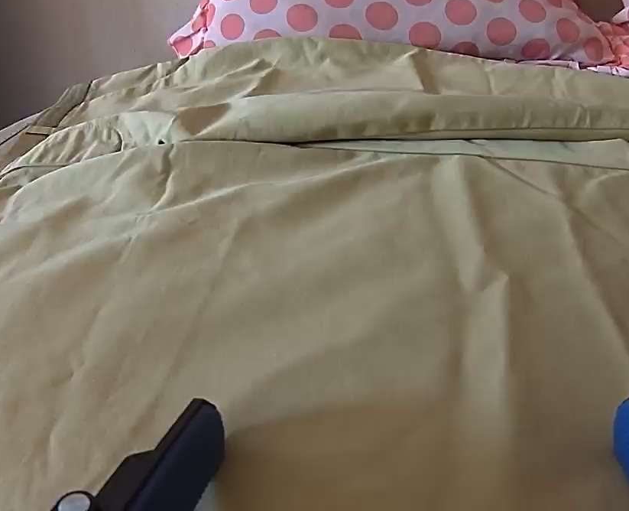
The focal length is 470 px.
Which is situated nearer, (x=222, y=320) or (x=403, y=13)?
(x=222, y=320)

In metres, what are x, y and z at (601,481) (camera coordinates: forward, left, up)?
(0.085, -0.065, -0.054)

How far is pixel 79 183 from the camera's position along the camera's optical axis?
25.4 cm

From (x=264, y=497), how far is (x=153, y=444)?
0.119ft

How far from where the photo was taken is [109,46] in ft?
2.128

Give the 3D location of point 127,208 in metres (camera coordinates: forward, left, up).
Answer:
(0.226, 0.097, 0.024)

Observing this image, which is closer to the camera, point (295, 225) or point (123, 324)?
point (123, 324)

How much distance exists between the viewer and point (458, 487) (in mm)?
94

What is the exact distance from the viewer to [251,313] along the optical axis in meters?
0.155

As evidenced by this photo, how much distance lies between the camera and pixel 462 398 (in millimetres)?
115

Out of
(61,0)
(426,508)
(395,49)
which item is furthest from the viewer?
(61,0)

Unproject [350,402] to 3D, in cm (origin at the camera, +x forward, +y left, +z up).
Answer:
(12.0, -0.9, -3.9)

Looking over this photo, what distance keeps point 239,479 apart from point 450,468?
0.169 feet

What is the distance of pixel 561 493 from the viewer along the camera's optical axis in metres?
0.086

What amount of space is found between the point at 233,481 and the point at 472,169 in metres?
0.178

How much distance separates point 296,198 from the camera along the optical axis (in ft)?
0.694

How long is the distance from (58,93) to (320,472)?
2.720 feet

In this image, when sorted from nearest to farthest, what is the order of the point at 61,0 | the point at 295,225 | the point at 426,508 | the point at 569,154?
1. the point at 426,508
2. the point at 295,225
3. the point at 569,154
4. the point at 61,0

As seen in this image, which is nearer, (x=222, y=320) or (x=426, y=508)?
(x=426, y=508)

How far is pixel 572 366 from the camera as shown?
116 mm

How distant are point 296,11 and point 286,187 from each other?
26.2 cm

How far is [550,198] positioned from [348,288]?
0.105 meters

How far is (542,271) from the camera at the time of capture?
5.93 inches
